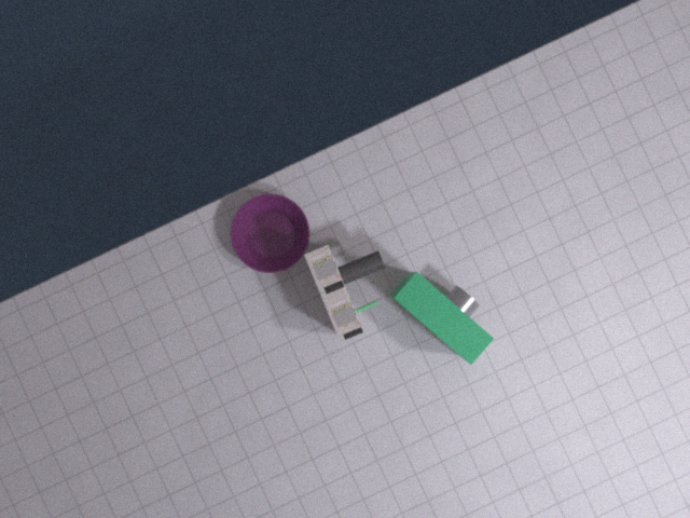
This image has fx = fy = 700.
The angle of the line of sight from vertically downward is 1 degree.
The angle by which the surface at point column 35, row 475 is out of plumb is 90 degrees.
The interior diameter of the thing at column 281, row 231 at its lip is 9.4cm.
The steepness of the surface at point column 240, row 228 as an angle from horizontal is 53 degrees.
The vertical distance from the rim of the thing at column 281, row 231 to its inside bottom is 2.5cm.
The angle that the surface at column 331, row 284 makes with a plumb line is 90 degrees.
